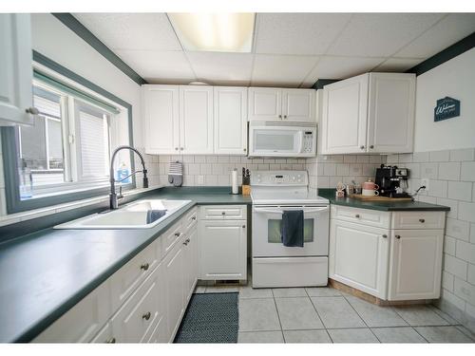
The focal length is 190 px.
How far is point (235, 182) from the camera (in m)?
2.345
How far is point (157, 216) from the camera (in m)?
1.623
